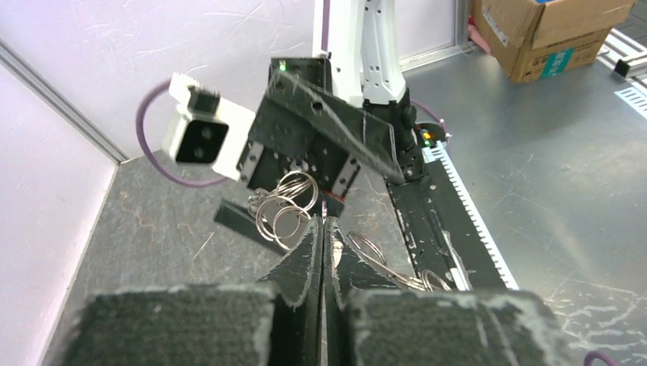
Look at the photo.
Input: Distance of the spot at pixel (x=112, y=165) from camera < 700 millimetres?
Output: nope
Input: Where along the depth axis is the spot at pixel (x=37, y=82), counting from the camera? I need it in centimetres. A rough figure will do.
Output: 78 centimetres
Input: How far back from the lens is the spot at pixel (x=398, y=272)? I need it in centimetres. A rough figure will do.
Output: 53 centimetres
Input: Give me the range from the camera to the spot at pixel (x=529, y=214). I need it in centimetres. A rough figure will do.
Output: 53 centimetres
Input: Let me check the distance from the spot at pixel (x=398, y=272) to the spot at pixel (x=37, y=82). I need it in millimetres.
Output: 925 millimetres
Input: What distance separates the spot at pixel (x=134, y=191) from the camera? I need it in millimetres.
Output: 849 millimetres
